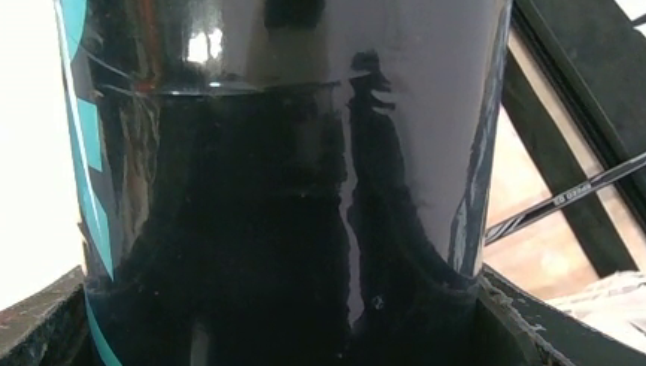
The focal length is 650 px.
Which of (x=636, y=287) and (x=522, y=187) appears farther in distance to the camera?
(x=522, y=187)

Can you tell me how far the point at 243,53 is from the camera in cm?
7.1

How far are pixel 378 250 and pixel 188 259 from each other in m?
0.02

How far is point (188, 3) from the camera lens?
2.71 inches

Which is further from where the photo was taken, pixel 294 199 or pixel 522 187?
pixel 522 187

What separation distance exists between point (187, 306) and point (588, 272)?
0.28 metres

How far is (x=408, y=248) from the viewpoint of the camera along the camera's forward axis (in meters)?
0.08

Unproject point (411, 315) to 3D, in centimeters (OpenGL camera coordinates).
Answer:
(1.2, -1.8, -8.8)

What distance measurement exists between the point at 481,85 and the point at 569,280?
0.26 m

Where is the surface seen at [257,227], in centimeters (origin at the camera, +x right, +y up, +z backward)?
(-0.8, -0.5, -7.7)

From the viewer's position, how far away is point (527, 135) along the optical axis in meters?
0.34

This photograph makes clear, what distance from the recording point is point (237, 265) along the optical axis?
79mm

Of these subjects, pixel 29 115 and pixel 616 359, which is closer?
pixel 616 359

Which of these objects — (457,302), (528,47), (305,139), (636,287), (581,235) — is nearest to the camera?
(305,139)

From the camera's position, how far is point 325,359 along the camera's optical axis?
0.279 ft

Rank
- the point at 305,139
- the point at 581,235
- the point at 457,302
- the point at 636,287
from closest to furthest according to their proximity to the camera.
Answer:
1. the point at 305,139
2. the point at 457,302
3. the point at 636,287
4. the point at 581,235

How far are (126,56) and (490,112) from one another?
4.8 centimetres

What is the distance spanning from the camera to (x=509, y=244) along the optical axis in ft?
1.06

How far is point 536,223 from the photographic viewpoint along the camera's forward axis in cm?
32.7

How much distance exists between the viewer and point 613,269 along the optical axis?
12.58 inches

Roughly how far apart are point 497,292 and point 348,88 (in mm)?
57

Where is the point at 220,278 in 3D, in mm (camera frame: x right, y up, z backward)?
(-13, -12, -80)
